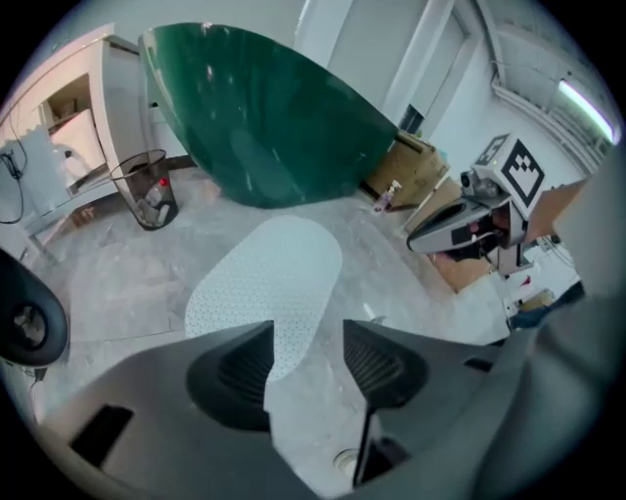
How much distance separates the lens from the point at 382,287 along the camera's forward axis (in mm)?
572

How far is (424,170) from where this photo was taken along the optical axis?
71.9 centimetres

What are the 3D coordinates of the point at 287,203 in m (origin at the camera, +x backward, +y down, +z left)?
(-0.678, -0.219, 0.115)

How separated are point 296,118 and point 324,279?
0.521 meters

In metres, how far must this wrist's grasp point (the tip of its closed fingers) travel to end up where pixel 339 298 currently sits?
0.407

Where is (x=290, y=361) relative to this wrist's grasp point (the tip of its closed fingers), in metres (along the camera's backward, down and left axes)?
(-0.221, 0.240, 0.061)

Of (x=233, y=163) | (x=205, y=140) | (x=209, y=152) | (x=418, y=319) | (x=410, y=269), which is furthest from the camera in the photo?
(x=410, y=269)

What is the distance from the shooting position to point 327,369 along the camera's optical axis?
1.117 feet

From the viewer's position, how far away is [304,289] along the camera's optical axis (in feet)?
1.549

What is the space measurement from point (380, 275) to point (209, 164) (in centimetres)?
78.4

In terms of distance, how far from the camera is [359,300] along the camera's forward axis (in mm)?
505

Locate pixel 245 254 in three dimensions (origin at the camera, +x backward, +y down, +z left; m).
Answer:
(-0.489, 0.016, 0.226)

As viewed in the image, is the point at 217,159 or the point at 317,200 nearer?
the point at 217,159

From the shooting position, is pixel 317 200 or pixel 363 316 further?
pixel 317 200

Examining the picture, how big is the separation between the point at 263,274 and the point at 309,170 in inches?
17.33

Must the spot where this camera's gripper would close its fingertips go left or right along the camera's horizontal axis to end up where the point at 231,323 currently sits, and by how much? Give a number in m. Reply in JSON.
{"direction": "left", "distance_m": 0.223}

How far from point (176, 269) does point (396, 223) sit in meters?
1.206

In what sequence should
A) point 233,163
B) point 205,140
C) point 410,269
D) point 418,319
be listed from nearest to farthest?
point 205,140 < point 233,163 < point 418,319 < point 410,269

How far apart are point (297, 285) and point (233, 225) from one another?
356 millimetres

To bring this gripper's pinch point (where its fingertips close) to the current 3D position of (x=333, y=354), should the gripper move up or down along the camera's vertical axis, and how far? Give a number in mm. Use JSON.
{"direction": "down", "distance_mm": 247}

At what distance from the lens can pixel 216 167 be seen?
1.347 ft

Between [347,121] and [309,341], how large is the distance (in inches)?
28.56

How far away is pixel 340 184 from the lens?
0.760m

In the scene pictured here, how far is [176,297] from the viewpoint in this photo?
13.16 inches

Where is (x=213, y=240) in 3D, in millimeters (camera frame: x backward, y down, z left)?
(-486, -33, 358)

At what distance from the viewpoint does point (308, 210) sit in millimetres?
738

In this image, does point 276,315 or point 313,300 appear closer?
point 276,315
